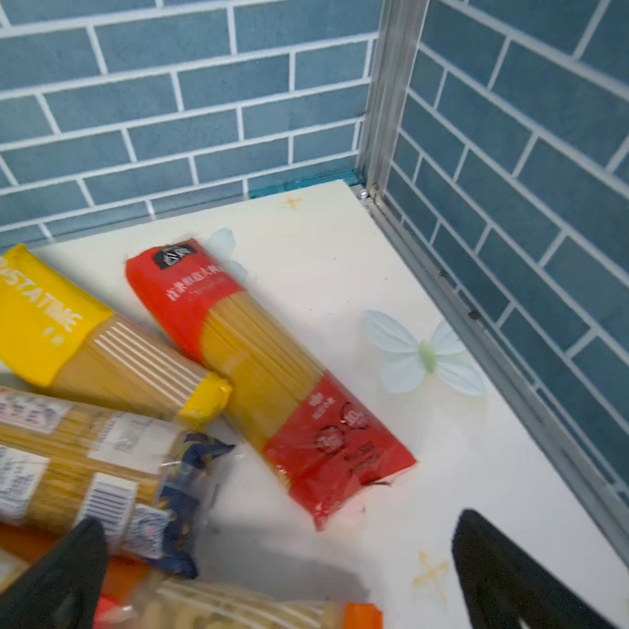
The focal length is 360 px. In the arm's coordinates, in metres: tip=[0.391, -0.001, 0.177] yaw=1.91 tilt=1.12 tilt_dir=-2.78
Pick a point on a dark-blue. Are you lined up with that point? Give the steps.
Dark-blue: pixel (23, 452)
Where the gripper would land if lowered vertically: (286, 582)
Error right in the image ≈ -0.163 m
Error up in the image ≈ 0.063 m
Image right, in the arm's axes = (cos(yaw), sin(yaw)) = (cos(1.91), sin(1.91)) = (-0.333, 0.943)
Image up, in the arm's axes = (-sin(yaw), cos(yaw)) = (-0.943, -0.333)
Move = error right × image right + error up × image up = -0.163 × (-0.333, 0.943) + 0.063 × (-0.943, -0.333) = (-0.005, -0.175) m
Goal = tip + move = (0.391, -0.001) + (-0.005, -0.175) = (0.386, -0.176) m
Distance to move = √((-0.005)² + (-0.175)²) = 0.175 m
Lined up (within 0.02 m)? 0.175 ≥ 0.02, so no
